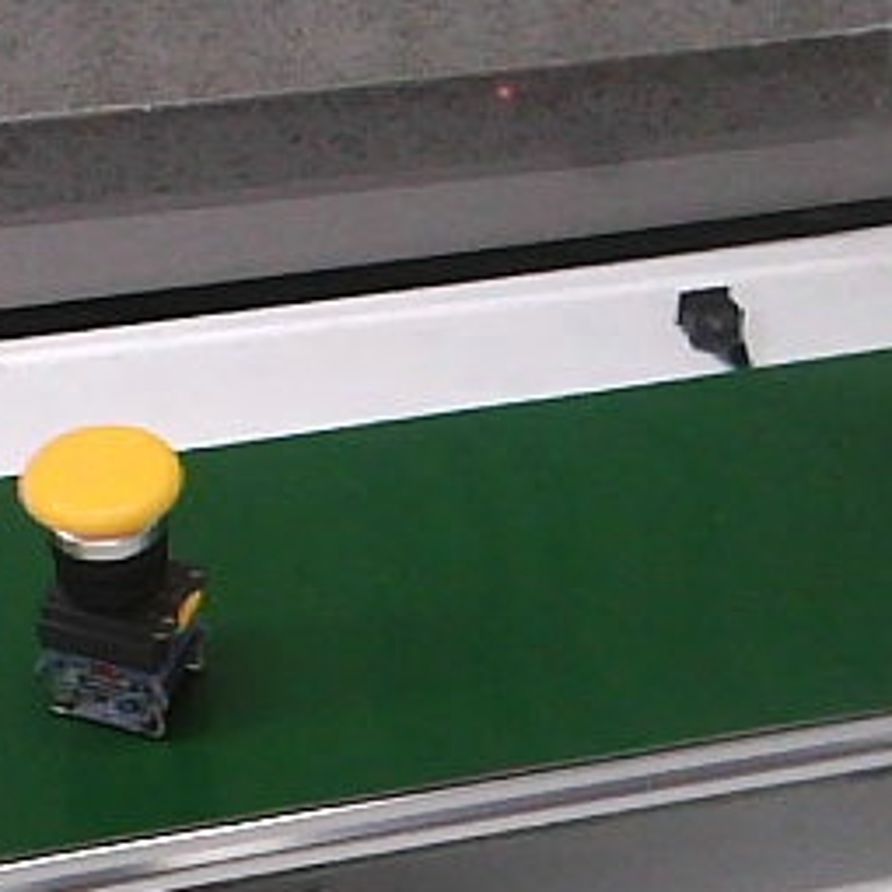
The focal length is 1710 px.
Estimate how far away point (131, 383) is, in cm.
67.0
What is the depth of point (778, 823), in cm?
50.3
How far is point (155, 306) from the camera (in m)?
0.705
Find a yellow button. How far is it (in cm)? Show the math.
Location: (99, 480)
Opposite edges: (19, 484), (180, 484)
Size in the image = 180 - 19 = 161 px
Real size ≈ 3.7 cm
Distance = focal length × real size / size in the image = 1710 × 3.7 / 161 = 39.3 cm
